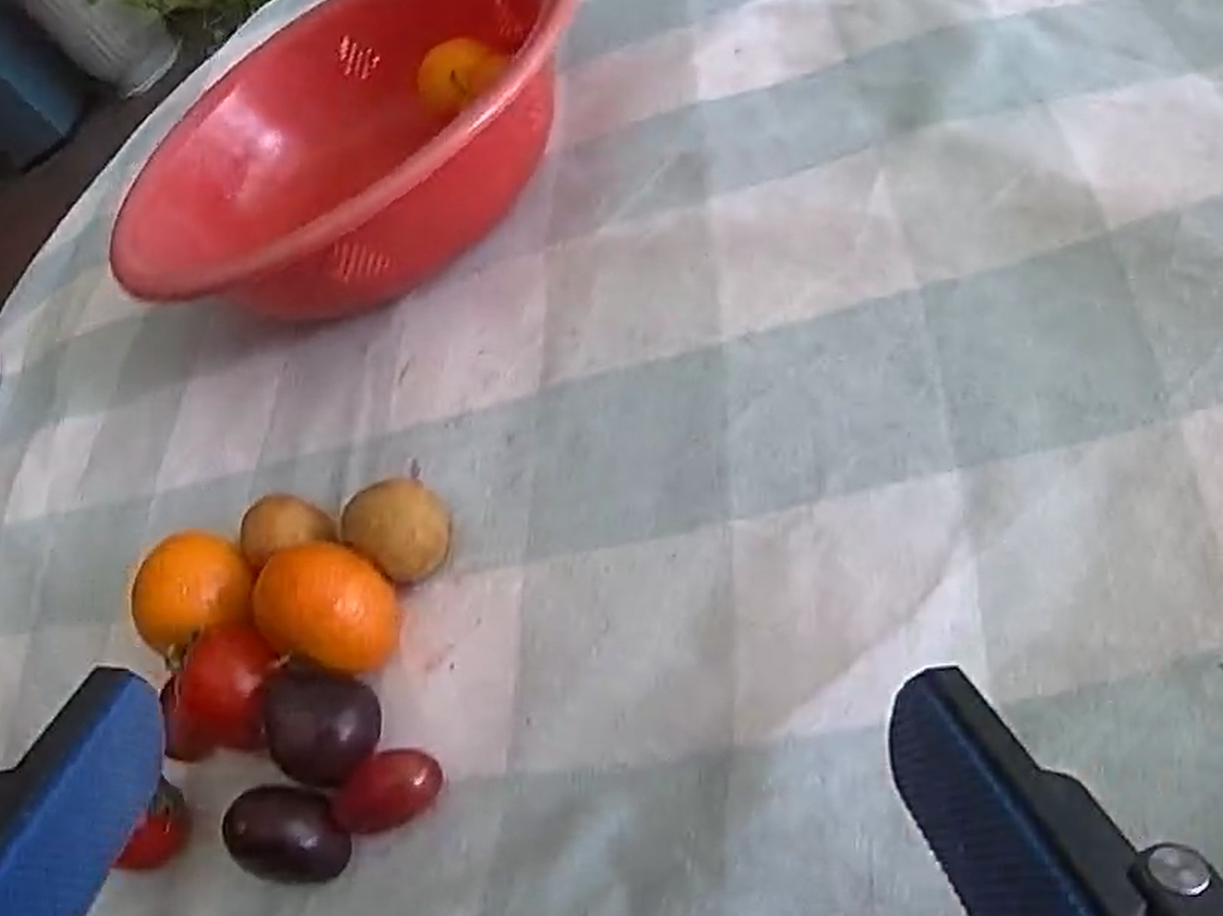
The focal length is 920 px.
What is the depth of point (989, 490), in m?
0.174
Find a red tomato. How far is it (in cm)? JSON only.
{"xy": [396, 786], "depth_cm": 19.2}
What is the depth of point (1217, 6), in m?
0.201
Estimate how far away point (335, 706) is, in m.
0.205
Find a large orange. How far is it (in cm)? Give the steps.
Position in the image: (322, 604)
Opposite edges: (258, 576), (398, 633)
Size in pixels = √((398 - 258)² + (633 - 576)²) = 151 px
Real size ≈ 3.8 cm
Depth = focal length × real size / size in pixels = 920 × 3.8 / 151 = 23.2 cm
